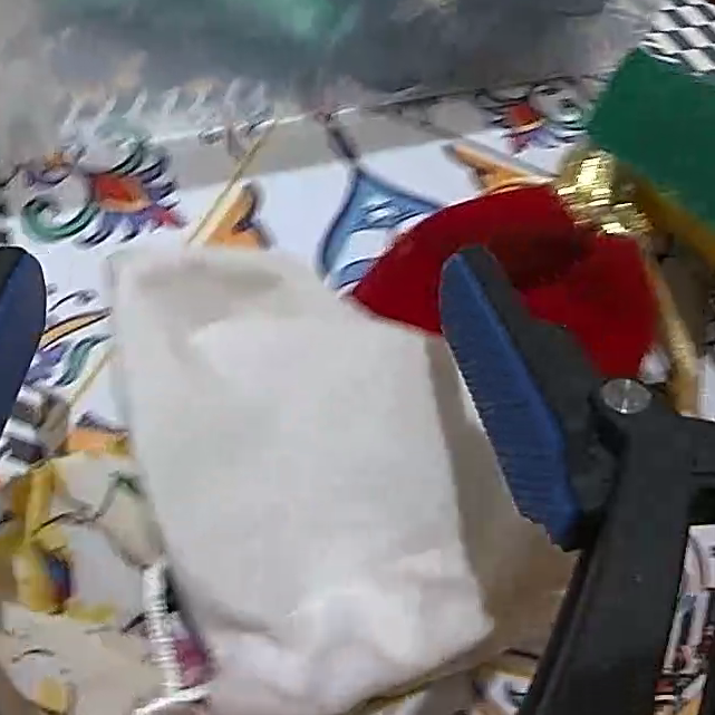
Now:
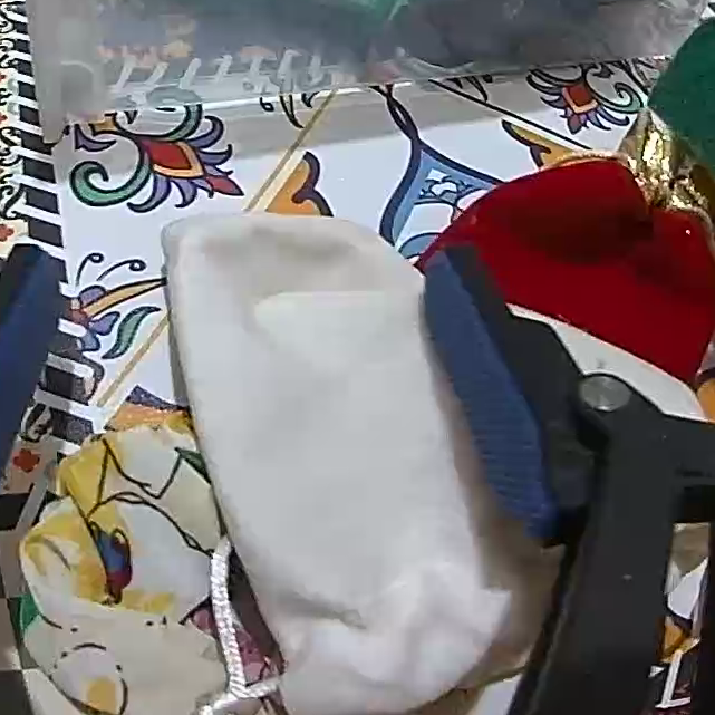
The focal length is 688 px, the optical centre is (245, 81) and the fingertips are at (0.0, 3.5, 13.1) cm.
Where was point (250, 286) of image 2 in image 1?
[188, 317]
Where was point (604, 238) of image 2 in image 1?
[540, 262]
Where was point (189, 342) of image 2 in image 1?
[130, 371]
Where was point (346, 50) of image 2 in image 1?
[290, 79]
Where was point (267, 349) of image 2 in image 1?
[202, 377]
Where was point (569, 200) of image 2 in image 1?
[505, 226]
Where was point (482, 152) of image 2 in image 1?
[422, 176]
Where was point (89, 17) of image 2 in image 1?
[39, 56]
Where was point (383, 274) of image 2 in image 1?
[313, 303]
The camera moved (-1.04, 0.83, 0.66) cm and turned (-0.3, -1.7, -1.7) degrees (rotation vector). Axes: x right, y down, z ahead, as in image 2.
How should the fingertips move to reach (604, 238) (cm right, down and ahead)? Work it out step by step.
In image 1: (540, 262)
Lens distortion: too large to triangulate
Estimated depth ≈ 15.1 cm
Right of the camera ≈ 8.9 cm
Down from the camera ≈ 3.9 cm
Offset = (right, down, depth) - fingertips = (8.9, 3.9, 15.1) - (0.0, 3.5, 13.1) = (8.9, 0.4, 2.0) cm
Would closing now pinch that exact spot? no
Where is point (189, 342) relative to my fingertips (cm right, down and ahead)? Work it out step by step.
In image 1: (130, 371)
Lens distortion: too large to triangulate
Estimated depth ≈ 12.0 cm
Right of the camera ≈ -1.0 cm
Down from the camera ≈ 4.8 cm
Offset = (right, down, depth) - fingertips = (-1.0, 4.8, 12.0) - (0.0, 3.5, 13.1) = (-1.0, 1.3, -1.1) cm
Would closing now pinch that exact spot? maybe
